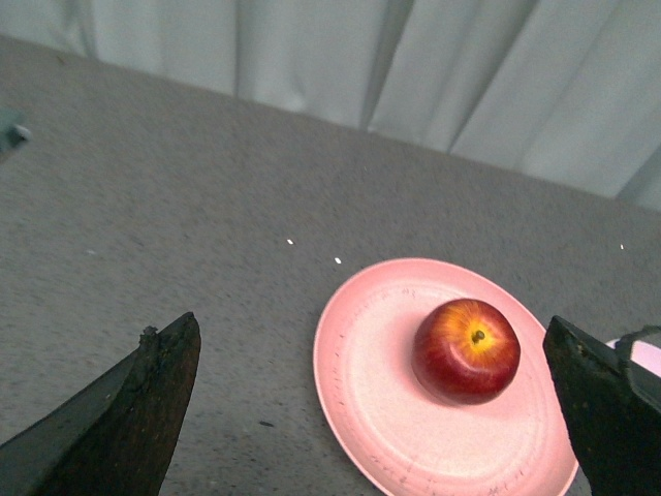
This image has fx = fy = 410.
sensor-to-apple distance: 29.7 cm
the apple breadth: 7.7 cm
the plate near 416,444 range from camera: 31.3 cm
